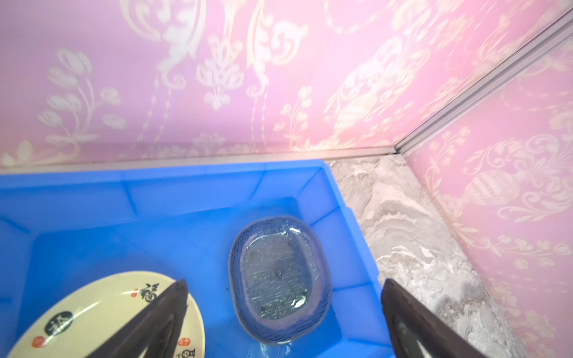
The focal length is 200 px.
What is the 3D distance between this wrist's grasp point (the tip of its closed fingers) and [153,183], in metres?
0.181

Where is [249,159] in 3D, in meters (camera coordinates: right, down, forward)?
(-0.069, -0.031, 0.401)

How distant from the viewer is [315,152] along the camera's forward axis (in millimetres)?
493

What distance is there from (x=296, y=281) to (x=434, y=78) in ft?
1.485

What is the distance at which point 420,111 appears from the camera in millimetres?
517

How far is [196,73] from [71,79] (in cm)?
11.5

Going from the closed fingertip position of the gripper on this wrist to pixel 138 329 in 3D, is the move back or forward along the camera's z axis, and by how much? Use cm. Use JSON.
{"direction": "back", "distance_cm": 2.9}

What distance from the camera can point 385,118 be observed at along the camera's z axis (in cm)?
47.9

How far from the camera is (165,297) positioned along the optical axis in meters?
0.081

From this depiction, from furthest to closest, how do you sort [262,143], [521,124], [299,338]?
[521,124] → [262,143] → [299,338]

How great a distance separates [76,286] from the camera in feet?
0.679

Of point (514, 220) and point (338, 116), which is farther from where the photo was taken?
point (514, 220)

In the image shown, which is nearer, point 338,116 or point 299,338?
point 299,338

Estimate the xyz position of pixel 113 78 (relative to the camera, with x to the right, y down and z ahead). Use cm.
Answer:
(-17.7, -9.5, 20.8)

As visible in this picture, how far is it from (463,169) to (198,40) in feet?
2.216

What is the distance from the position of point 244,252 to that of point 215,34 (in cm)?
24.5

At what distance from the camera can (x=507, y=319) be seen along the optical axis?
1.549 ft

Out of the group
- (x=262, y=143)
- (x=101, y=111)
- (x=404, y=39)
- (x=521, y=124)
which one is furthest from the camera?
(x=521, y=124)

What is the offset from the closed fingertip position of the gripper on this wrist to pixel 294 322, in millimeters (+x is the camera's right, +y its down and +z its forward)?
(13, 126, 163)

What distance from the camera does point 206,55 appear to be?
220mm

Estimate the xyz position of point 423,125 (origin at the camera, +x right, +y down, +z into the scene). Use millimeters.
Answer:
(409, -139, 587)

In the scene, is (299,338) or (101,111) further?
(299,338)

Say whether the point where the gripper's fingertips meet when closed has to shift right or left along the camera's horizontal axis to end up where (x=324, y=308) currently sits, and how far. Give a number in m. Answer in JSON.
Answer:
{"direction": "right", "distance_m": 0.055}

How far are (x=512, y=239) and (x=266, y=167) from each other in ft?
2.041

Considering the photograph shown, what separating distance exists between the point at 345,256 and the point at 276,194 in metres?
0.136

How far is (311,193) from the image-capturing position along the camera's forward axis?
0.334 metres

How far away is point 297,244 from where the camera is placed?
323mm
